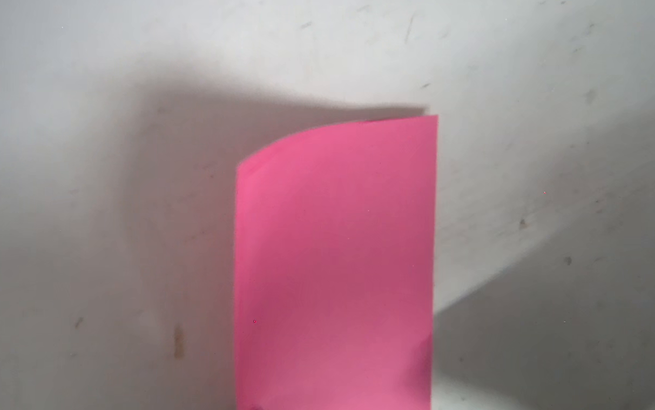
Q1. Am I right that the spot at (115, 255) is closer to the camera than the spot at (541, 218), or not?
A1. Yep

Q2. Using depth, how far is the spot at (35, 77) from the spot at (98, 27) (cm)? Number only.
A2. 1.5

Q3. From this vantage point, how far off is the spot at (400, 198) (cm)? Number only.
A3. 9.8

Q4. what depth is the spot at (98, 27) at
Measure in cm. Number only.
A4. 6.4

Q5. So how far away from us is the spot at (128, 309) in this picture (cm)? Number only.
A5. 7.2

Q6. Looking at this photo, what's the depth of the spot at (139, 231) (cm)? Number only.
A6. 7.1

